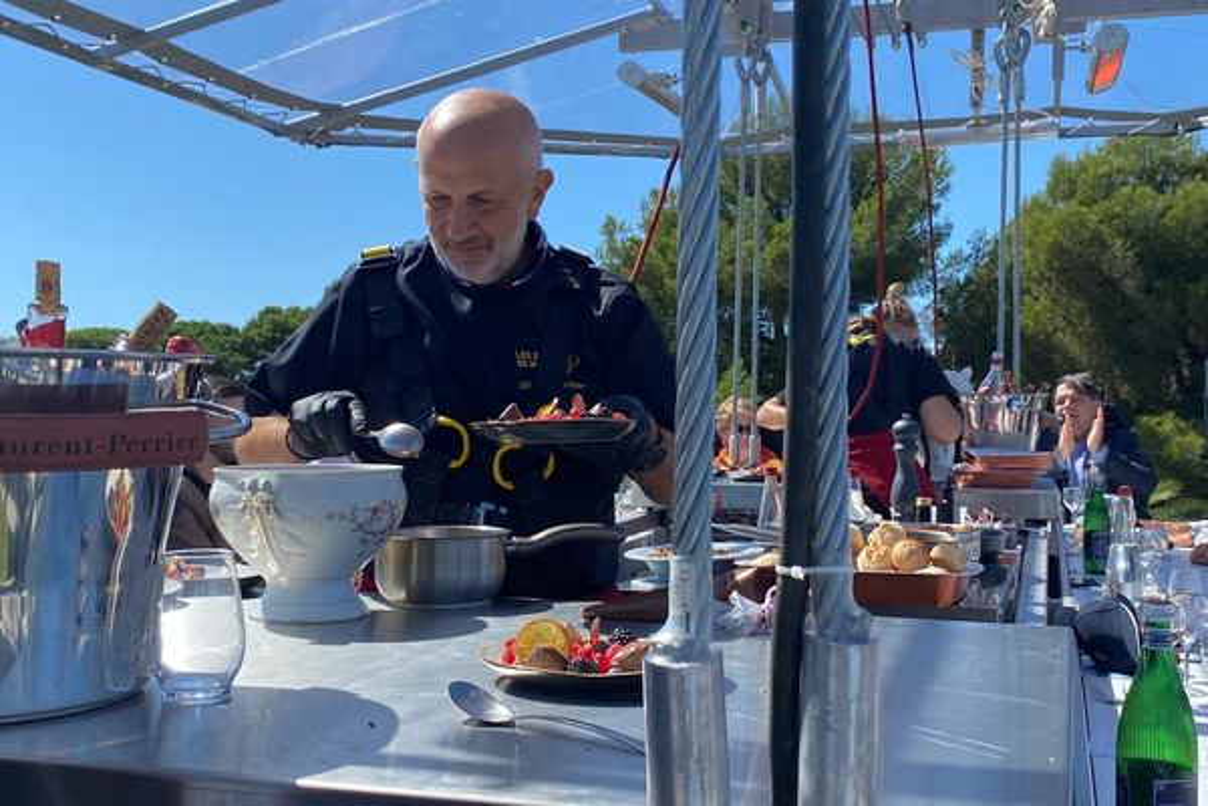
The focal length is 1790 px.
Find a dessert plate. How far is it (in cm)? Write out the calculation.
Position in the image: (562, 676)
Edges: (484, 661), (641, 686)
Apparent size = sqrt((641 - 484)**2 + (686 - 661)**2) = 159 px
Actual size ~ 15.2 cm
Depth = focal length * actual size / apparent size = 1790 * 15.2 / 159 = 171.1 cm
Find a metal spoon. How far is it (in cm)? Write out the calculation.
Position in the image: (508, 716)
Edges: (449, 696), (645, 748)
Apparent size = sqrt((645 - 449)**2 + (748 - 696)**2) = 203 px
Actual size ~ 18.6 cm
Depth = focal length * actual size / apparent size = 1790 * 18.6 / 203 = 164.0 cm
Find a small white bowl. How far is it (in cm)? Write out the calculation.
Position in the image: (309, 530)
Edges: (222, 530), (397, 524)
Apparent size = sqrt((397 - 222)**2 + (530 - 524)**2) = 175 px
Actual size ~ 19.8 cm
Depth = focal length * actual size / apparent size = 1790 * 19.8 / 175 = 202.5 cm
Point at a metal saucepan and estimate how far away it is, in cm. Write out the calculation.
Position in the image: (464, 561)
Edges: (375, 579), (621, 530)
Apparent size = sqrt((621 - 375)**2 + (579 - 530)**2) = 251 px
Actual size ~ 30.7 cm
Depth = focal length * actual size / apparent size = 1790 * 30.7 / 251 = 218.9 cm
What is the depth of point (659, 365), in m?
3.025
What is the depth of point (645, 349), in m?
3.009
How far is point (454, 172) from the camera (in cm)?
280.6
